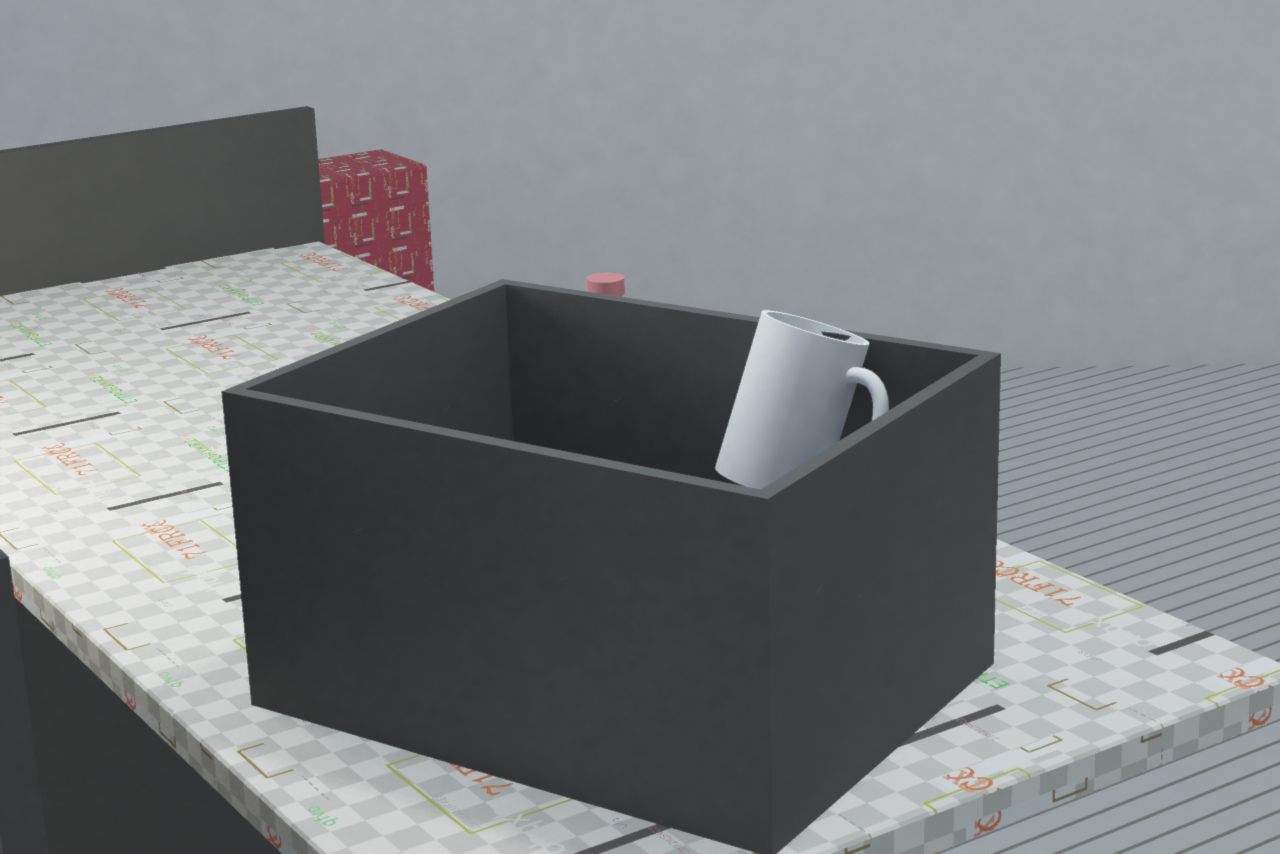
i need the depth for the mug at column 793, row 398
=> The estimated depth of the mug at column 793, row 398 from the camera is 4.8 feet.
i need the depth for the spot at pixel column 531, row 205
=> The estimated depth of the spot at pixel column 531, row 205 from the camera is 16.2 feet.
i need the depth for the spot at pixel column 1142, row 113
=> The estimated depth of the spot at pixel column 1142, row 113 from the camera is 15.8 feet.
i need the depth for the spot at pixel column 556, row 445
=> The estimated depth of the spot at pixel column 556, row 445 from the camera is 5.5 feet.
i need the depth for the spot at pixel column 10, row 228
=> The estimated depth of the spot at pixel column 10, row 228 from the camera is 8.2 feet.
